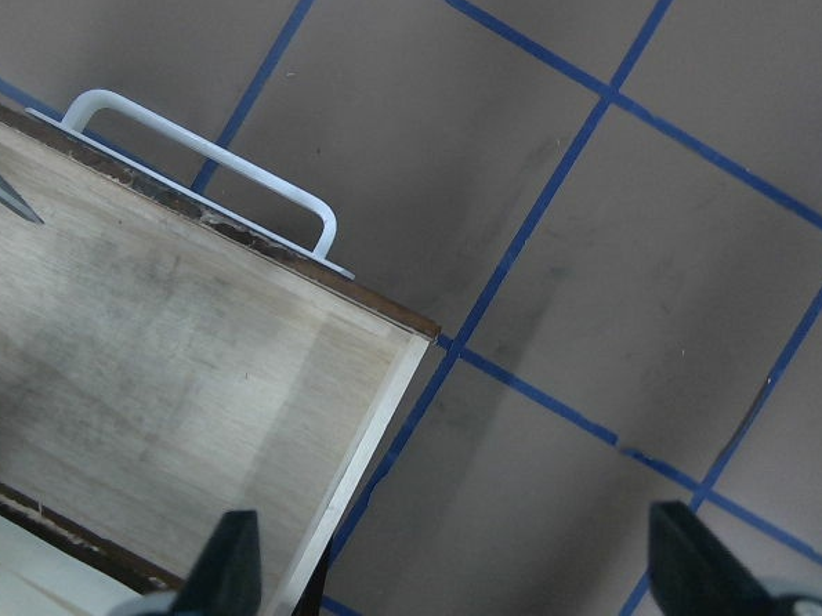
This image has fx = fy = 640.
- Compute the depth of the handle seen at (90, 101) in camera coordinates.
- 360 mm
- How much higher or lower than the tool line is the handle seen at (90, 101), as seen by the wrist camera?
- up 140 mm
- How far is the handle seen at (90, 101) laterally from where the fingertips are?
- left 189 mm
